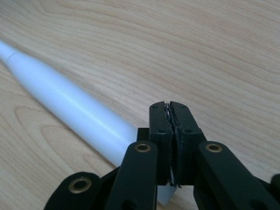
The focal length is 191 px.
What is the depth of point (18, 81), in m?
0.152
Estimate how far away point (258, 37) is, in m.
0.166
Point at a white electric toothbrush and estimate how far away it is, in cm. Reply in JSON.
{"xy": [62, 102], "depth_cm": 12.8}
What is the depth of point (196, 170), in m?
0.074
